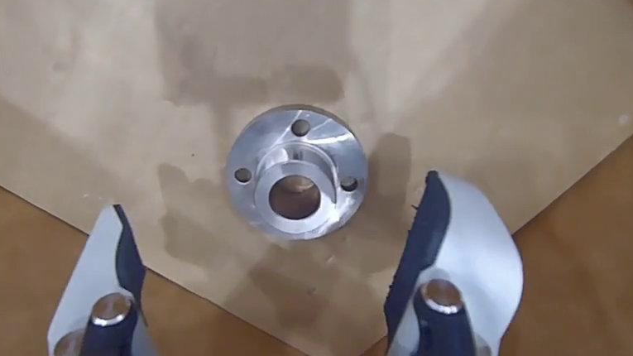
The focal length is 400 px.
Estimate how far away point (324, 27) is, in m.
0.136
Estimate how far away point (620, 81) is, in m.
0.137
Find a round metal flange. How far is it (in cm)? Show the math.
Position in the image: (299, 180)
Edges: (226, 173), (366, 173)
Span in pixels = 366 - 226 = 140 px
Physical span ~ 5.5 cm
Depth = focal length * physical span / span in pixels = 400 * 5.5 / 140 = 15.7 cm
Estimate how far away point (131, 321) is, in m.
0.084
